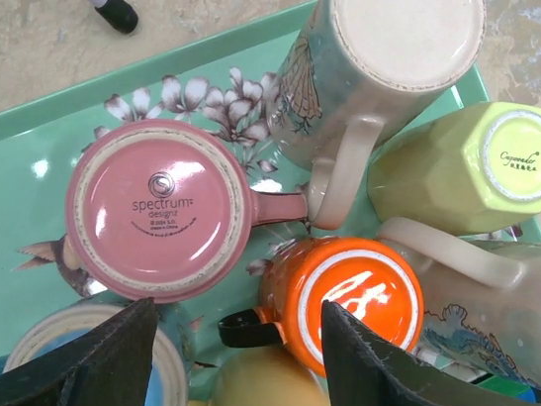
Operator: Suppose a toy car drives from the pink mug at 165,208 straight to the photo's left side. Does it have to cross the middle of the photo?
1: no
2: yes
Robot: 1
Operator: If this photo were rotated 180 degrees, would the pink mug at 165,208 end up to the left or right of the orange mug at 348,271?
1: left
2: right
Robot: 2
